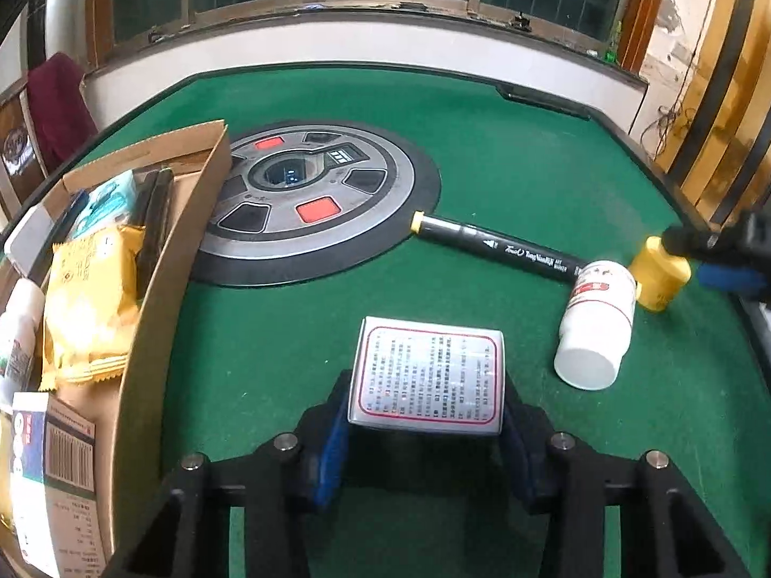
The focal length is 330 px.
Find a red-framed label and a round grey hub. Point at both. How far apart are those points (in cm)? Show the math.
Red-framed label: pixel (426, 376), depth: about 9.7 cm
Round grey hub: pixel (319, 200), depth: about 20.2 cm
Offset across the image: about 11.0 cm
Depth offset = 20.2 - 9.7 = 10.5 cm
Total distance = sqrt(offset across the image^2 + depth offset^2) = sqrt(11.0^2 + 10.5^2) = 15.2 cm
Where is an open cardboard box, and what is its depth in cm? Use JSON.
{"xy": [158, 274], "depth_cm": 10.7}
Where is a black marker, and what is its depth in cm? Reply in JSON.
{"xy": [495, 248], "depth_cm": 17.9}
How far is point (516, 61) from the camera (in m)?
0.965
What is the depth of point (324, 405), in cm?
9.3
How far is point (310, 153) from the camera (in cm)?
24.3
